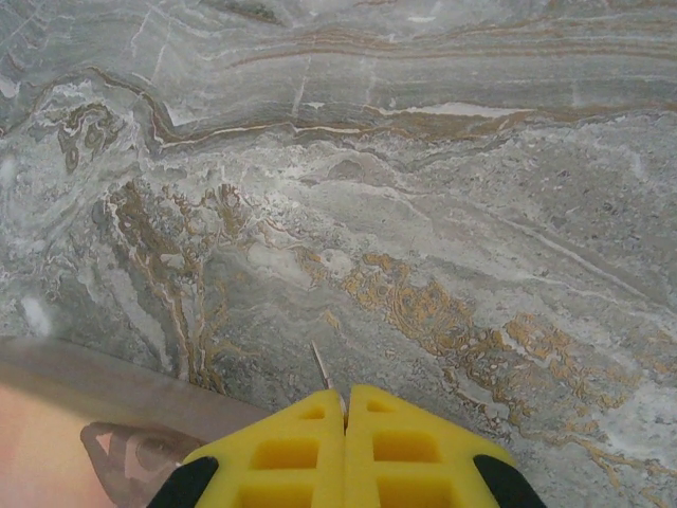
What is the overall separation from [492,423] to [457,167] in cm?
11.2

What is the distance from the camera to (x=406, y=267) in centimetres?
18.9

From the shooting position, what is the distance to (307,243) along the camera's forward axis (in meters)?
0.206

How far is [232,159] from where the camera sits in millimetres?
230

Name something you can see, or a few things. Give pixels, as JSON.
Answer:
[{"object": "box", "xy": [63, 446]}]

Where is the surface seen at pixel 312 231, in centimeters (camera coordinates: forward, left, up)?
(20.6, 1.4, 1.2)

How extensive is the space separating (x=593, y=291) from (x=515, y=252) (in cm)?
3.3

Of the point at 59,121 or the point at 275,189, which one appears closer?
the point at 275,189

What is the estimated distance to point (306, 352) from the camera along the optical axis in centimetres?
19.3

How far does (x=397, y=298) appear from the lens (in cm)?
18.7

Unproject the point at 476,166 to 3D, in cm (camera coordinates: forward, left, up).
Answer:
(19.1, -6.3, 4.1)

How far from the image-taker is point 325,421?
0.076m

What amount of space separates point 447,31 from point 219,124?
5.27 inches

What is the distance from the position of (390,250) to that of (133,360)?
0.486 feet

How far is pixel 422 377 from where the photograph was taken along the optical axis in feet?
0.580

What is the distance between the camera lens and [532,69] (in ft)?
0.635

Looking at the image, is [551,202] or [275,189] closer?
[551,202]
